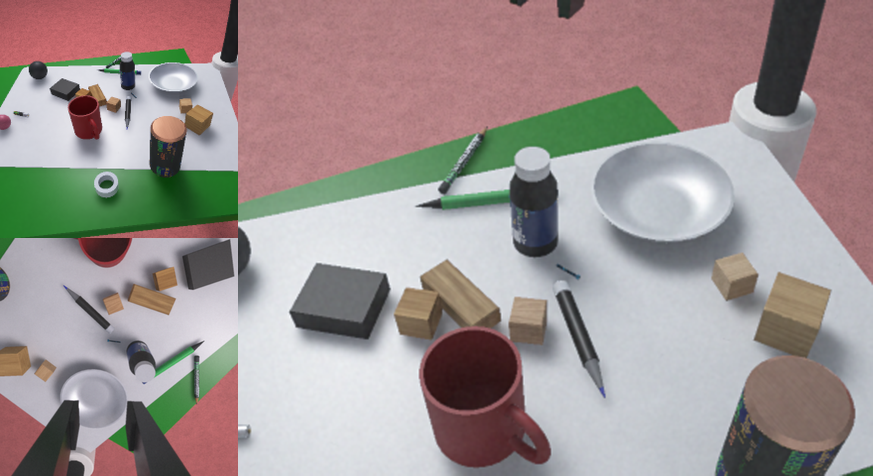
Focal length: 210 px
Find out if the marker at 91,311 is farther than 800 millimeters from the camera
no
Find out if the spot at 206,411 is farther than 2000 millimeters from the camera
no
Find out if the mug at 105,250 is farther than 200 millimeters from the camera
yes
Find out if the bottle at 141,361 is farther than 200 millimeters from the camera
yes
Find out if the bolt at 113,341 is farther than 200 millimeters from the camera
yes
